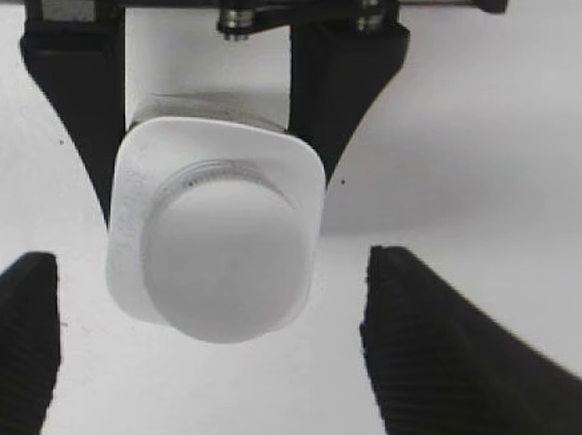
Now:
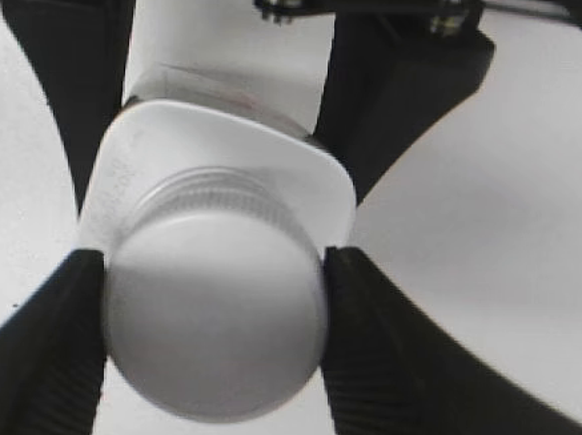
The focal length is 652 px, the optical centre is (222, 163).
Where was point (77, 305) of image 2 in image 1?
on the gripper
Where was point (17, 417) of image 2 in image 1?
on the gripper
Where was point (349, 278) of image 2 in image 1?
on the gripper
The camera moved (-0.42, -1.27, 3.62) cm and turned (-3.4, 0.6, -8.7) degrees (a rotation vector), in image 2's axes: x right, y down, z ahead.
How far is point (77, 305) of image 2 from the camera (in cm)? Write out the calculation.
Match in image 1: it moves with the camera, so can't triangulate
Depth ~ 9.7 cm
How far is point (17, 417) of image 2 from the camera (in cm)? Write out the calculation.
Match in image 1: it moves with the camera, so can't triangulate
Depth ~ 7.1 cm
